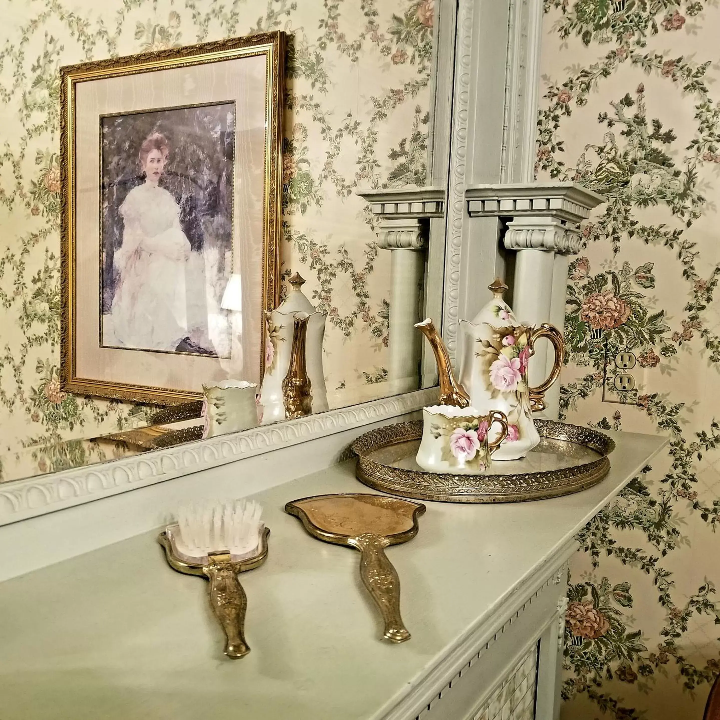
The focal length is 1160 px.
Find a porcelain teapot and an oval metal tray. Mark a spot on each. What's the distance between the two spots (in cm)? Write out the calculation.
Porcelain teapot: at (497, 370), depth ~ 159.3 cm
Oval metal tray: at (503, 480), depth ~ 143.6 cm
Difference across the image ~ 13.5 cm
Depth difference = 159.3 - 143.6 = 15.7 cm
Straight-line distance = sqrt(difference across the image**2 + depth difference**2) = sqrt(13.5**2 + 15.7**2) = 20.7 cm
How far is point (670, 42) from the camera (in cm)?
205.6
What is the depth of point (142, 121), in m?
1.31
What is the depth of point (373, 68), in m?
1.69
